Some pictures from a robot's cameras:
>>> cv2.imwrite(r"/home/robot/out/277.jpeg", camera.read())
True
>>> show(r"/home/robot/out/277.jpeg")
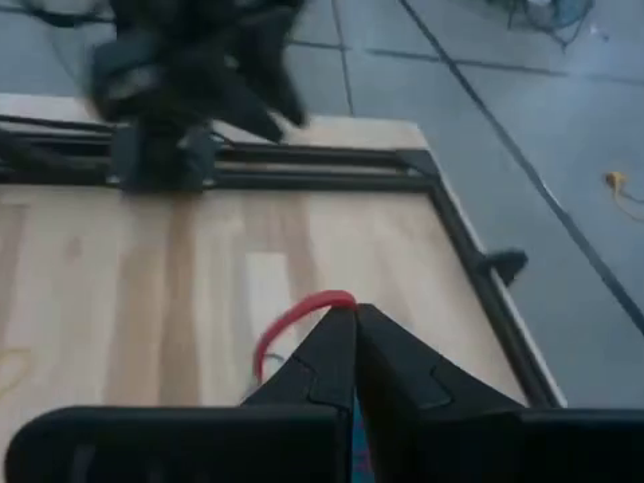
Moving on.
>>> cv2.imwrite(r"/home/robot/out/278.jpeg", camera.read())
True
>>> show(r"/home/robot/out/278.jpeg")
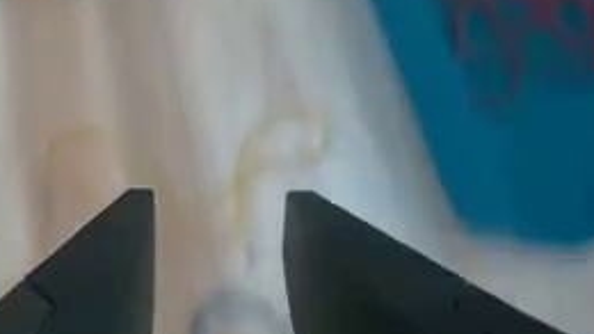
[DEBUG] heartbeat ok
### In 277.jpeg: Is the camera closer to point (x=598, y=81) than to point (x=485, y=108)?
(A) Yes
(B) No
(B)

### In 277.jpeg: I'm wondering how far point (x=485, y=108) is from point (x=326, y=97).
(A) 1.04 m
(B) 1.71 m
(A)

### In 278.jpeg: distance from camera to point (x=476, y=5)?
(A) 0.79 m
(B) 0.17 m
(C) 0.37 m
(C)

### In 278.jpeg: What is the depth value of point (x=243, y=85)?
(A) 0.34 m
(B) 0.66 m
(A)

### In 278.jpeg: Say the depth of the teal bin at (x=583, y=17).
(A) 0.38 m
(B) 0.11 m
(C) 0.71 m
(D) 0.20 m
(A)

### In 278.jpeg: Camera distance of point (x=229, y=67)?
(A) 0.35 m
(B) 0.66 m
(A)

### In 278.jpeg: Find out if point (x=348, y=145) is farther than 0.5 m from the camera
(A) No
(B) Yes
(A)

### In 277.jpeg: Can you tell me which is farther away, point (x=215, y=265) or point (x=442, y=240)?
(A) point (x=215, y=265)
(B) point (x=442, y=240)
(B)

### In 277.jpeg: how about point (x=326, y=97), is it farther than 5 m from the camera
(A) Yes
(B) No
(B)

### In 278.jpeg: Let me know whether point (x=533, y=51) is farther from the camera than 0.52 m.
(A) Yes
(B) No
(B)

